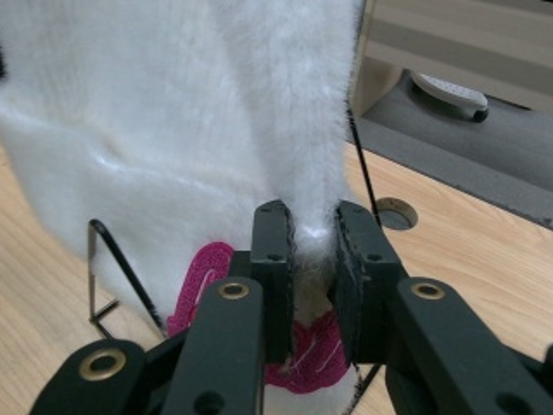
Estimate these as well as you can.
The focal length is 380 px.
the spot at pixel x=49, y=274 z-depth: 0.321 meters
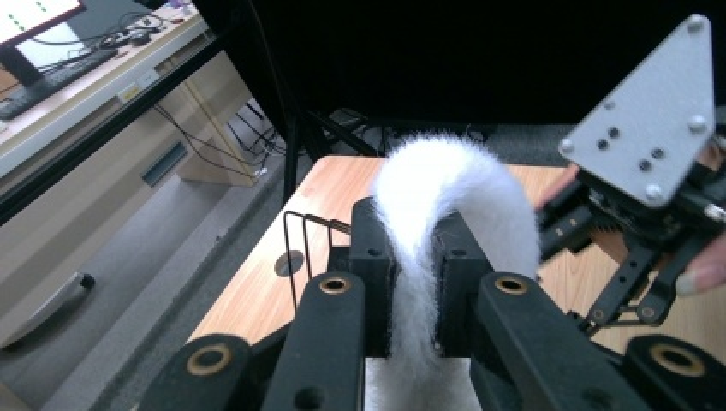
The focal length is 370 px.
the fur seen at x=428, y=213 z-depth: 0.096 meters
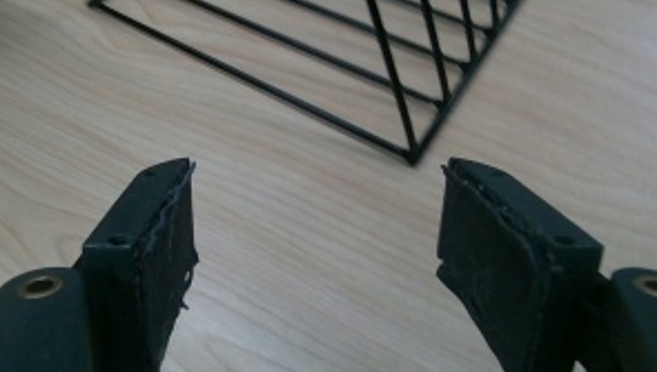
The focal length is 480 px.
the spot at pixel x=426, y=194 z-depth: 0.192 meters
